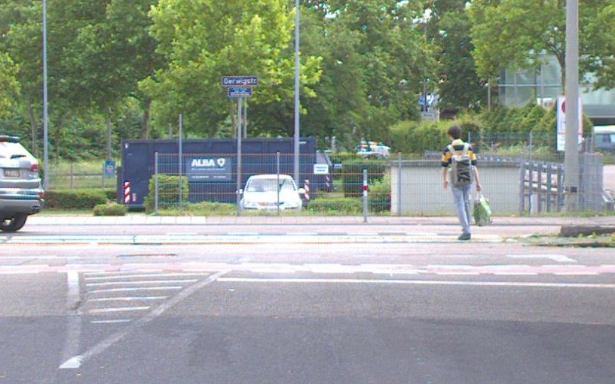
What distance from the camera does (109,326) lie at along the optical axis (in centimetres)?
2030

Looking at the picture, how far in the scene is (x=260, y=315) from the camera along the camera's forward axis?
71.6 ft

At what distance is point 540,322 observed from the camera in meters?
21.6

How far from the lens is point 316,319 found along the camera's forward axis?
21124mm

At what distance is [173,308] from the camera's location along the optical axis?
73.9 ft

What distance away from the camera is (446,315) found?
22070 millimetres
